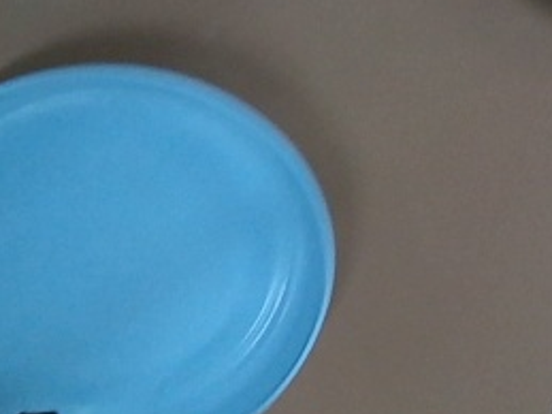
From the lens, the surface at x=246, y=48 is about 36.0 centimetres away.
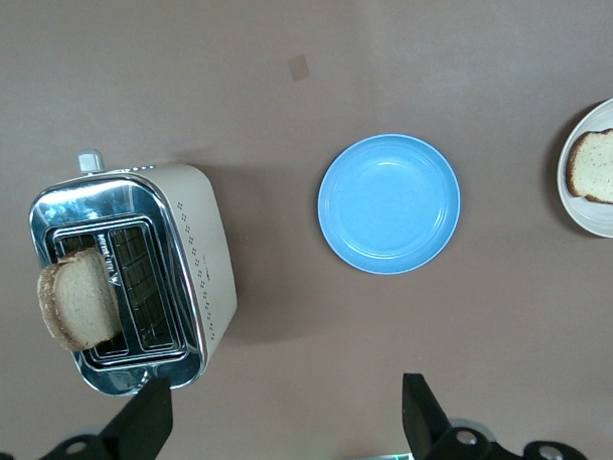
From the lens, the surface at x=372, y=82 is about 53.1 centimetres away.
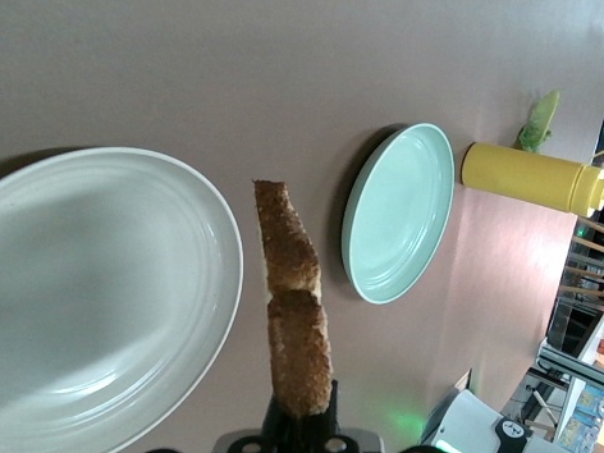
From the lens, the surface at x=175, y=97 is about 31.6 centimetres away.
